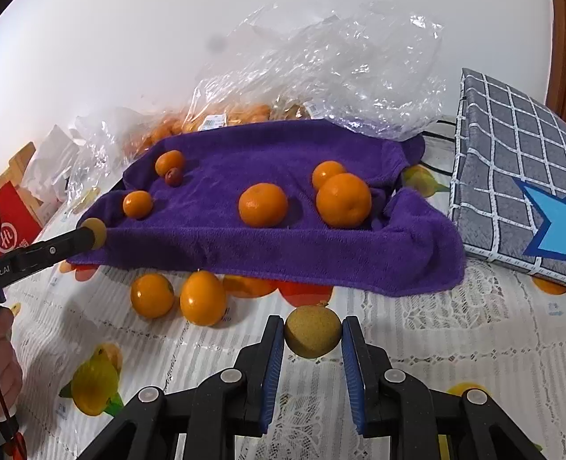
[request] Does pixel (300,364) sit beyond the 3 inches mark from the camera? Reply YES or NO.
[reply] YES
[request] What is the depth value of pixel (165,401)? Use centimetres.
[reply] Looks like 6.4 centimetres.
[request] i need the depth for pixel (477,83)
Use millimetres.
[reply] It's 266 millimetres away.
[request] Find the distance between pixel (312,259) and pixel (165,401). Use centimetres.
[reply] They're about 12.9 centimetres apart.
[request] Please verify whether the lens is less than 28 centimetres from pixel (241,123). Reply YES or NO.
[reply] NO
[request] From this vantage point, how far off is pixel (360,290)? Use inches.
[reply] About 6.9 inches from the camera.
